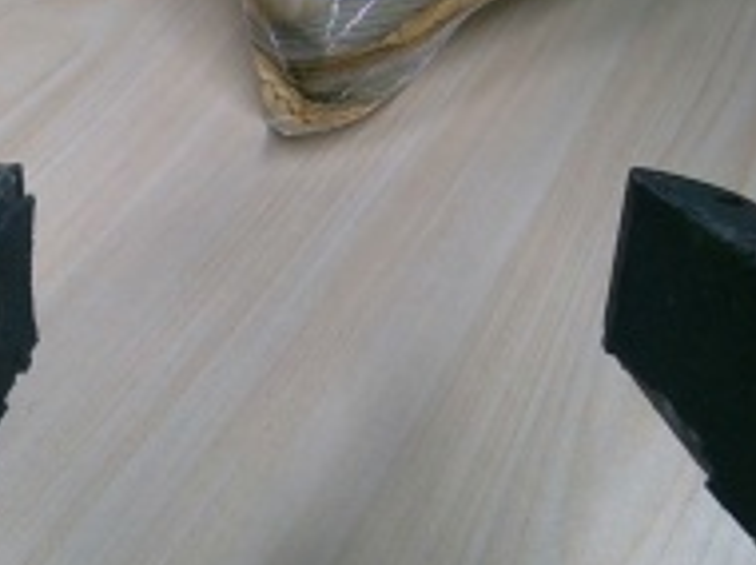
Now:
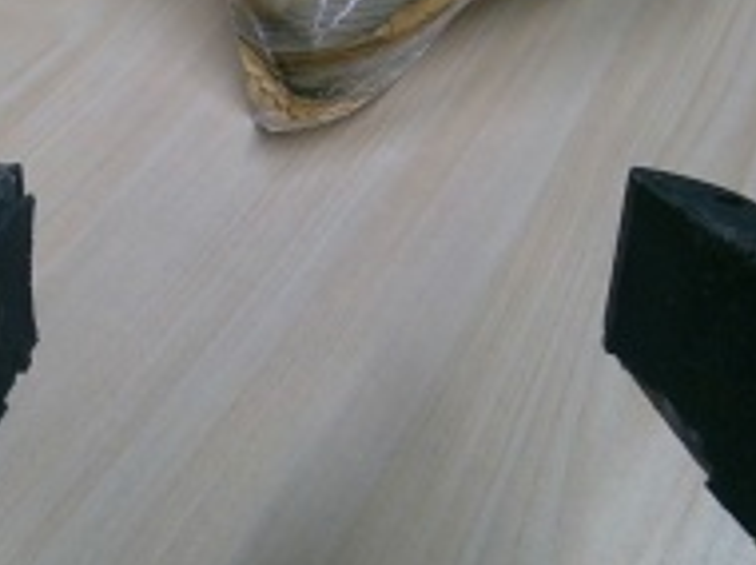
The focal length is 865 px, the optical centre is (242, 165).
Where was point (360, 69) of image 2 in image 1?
[369, 75]
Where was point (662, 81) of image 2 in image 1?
[665, 86]
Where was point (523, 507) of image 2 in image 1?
[529, 494]
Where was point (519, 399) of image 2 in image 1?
[525, 392]
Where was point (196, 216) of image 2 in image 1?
[213, 217]
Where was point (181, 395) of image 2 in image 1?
[199, 388]
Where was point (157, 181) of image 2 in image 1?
[175, 183]
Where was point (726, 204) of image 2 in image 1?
on the gripper
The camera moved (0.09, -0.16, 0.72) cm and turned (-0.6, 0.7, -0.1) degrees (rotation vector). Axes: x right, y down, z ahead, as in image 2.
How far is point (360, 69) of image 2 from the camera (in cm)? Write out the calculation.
Same point in image 1: (369, 75)
Lens distortion: small
Without the rotation = (369, 75) rotated by (0.6, -0.7, 0.1) degrees = (359, 66)
Disparity in y = 66 - 69 = -3 px, too small to triangulate
Depth by eye ~ 20.5 cm
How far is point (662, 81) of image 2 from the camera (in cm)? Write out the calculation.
Same point in image 1: (665, 86)
Lens distortion: small
Without the rotation = (665, 86) rotated by (0.6, -0.7, 0.1) degrees = (653, 78)
Disparity in x = 653 - 662 = -9 px, too small to triangulate
Depth by eye ~ 22.0 cm
